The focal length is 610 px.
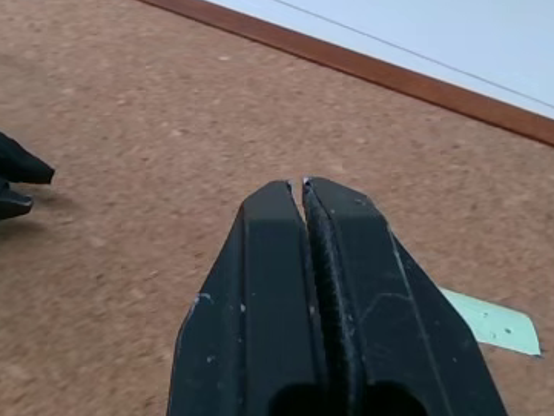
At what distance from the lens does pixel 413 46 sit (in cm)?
32.6

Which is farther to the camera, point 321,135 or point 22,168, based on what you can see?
point 321,135

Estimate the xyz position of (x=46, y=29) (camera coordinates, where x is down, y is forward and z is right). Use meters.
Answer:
(-0.089, 0.287, -0.116)

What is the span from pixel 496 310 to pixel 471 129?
0.095 metres

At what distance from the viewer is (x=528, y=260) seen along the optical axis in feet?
0.734

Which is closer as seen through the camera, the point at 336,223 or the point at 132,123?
the point at 336,223

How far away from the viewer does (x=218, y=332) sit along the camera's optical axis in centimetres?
6.6

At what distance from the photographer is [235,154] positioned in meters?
0.242

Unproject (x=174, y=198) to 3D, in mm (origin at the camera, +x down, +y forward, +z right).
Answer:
(-4, 222, -38)

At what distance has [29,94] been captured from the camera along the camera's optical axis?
25.2cm

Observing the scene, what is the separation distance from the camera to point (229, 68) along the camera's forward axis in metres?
0.282

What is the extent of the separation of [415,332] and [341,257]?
0.012 m

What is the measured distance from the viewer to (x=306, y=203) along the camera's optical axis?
0.091 metres

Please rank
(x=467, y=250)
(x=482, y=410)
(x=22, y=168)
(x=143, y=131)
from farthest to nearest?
(x=143, y=131)
(x=467, y=250)
(x=22, y=168)
(x=482, y=410)

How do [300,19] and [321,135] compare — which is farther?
[300,19]

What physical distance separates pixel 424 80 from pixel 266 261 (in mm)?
239

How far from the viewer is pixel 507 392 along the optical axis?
187 millimetres

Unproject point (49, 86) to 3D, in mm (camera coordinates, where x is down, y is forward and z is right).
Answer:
(-54, 257, -101)

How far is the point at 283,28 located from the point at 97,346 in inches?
7.63

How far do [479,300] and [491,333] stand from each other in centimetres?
1.3

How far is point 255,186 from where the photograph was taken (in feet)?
0.759

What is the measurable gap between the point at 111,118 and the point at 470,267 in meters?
0.152

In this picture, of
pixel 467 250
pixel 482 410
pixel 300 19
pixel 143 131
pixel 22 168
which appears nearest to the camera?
pixel 482 410
